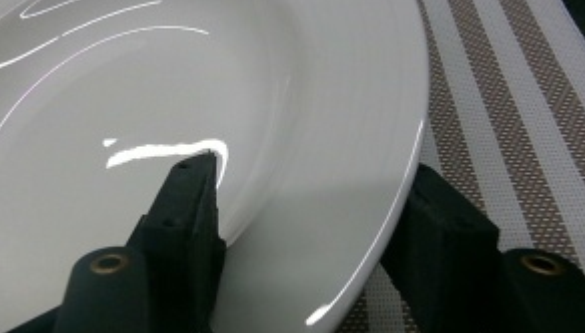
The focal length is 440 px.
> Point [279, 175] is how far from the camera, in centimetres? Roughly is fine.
~9 centimetres
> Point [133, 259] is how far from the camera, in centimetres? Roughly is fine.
~7 centimetres
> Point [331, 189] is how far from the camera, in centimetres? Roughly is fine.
~9 centimetres
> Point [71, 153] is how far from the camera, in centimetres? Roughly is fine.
~16 centimetres
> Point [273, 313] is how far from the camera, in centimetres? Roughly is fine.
~8 centimetres
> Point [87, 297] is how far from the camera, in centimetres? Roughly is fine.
~6 centimetres
